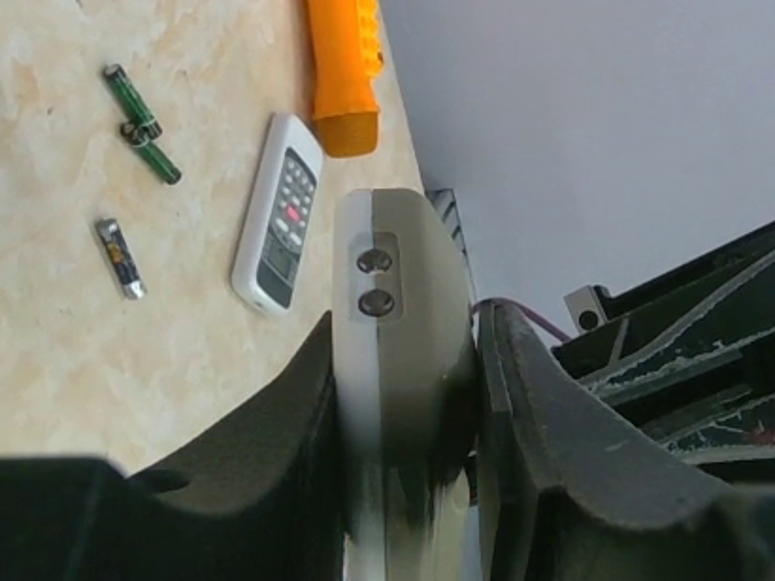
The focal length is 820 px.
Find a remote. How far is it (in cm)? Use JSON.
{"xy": [264, 270], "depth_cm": 50.7}
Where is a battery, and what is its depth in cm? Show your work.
Pixel: (110, 232)
Endpoints: (103, 219), (137, 297)
Span in the image = √((137 − 103)² + (297 − 219)²) = 85 px
Actual span ≈ 4.3 cm
Distance from the camera = focal length × actual span / span in the image = 820 × 4.3 / 85 = 41.5 cm
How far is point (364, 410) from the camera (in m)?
0.11
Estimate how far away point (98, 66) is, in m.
0.41
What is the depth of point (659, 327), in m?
0.21
